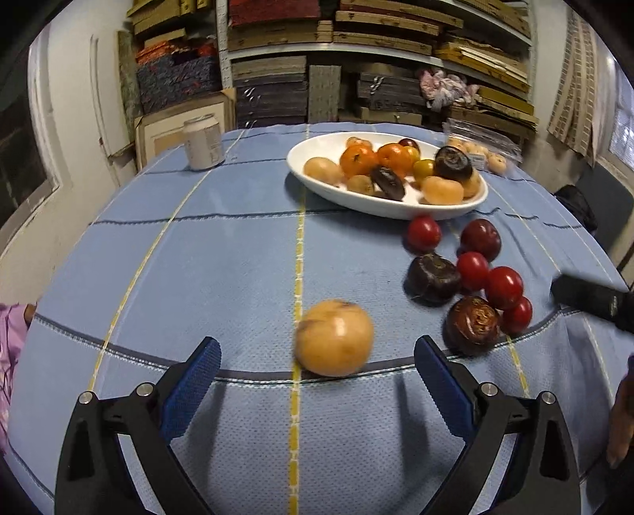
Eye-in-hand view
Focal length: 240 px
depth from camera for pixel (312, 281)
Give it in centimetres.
18.2 cm
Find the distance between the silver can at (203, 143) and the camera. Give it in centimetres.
31.8 cm
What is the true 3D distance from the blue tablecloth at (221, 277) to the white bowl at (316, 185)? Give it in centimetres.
11.9 cm
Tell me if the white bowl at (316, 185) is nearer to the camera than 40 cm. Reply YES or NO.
YES
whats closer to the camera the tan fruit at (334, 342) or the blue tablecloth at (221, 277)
the tan fruit
